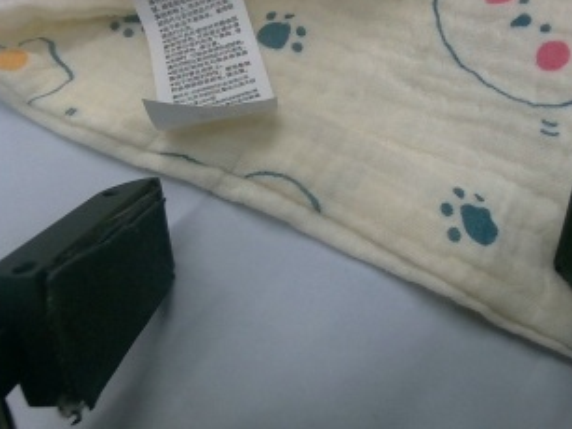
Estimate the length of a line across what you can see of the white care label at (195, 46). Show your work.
Real span ≈ 3.3 cm
Edge pixels: (150, 54), (253, 37)
Apparent span = sqrt((253 - 150)^2 + (54 - 37)^2) = 104 px
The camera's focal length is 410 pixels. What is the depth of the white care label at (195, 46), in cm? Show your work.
Depth = focal length * real span / apparent span = 410 * 3.3 / 104 = 13.0 cm
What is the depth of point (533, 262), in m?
0.10
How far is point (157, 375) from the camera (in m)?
0.09
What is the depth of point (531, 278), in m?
0.10
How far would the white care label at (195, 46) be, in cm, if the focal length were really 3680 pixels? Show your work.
Depth = focal length * real span / apparent span = 3680 * 3.3 / 104 = 116.8 cm
